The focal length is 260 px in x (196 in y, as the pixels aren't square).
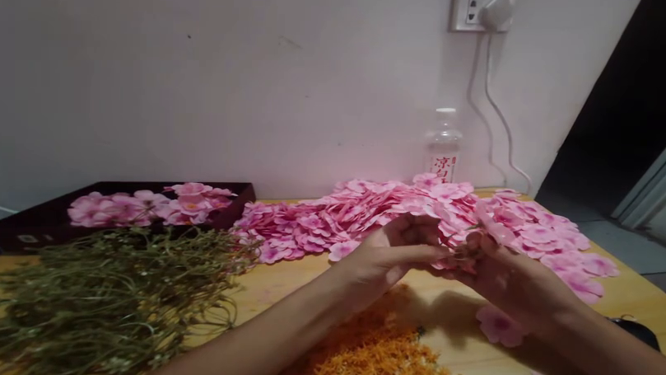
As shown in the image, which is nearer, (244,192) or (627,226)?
(244,192)

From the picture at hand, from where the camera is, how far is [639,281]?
0.236m

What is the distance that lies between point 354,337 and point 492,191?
17.85 inches

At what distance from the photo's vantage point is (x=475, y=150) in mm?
478

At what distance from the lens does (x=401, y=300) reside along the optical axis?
278 mm

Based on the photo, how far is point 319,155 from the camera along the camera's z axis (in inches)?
20.83

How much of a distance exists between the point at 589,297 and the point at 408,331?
0.712 feet

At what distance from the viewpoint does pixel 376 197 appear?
1.305 ft

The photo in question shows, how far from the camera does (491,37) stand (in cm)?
34.5

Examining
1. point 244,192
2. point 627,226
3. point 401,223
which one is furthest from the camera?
point 627,226

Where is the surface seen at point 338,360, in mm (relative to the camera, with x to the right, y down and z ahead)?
(4, 200, 217)

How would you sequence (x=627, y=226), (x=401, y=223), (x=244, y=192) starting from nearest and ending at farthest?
1. (x=401, y=223)
2. (x=244, y=192)
3. (x=627, y=226)

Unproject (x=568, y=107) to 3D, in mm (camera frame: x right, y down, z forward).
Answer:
(419, -192, 400)

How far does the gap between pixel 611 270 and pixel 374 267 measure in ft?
1.091

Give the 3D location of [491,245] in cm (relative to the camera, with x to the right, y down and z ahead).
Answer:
(12.9, 6.3, 18.8)

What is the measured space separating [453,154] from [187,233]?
16.79 inches

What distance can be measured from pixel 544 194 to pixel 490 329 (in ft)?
5.019

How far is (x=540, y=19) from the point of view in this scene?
0.332 m

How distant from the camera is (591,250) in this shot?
293 millimetres

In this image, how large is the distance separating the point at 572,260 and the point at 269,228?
1.415 feet

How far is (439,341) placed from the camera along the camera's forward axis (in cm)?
22.7

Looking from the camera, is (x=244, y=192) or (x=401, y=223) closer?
(x=401, y=223)
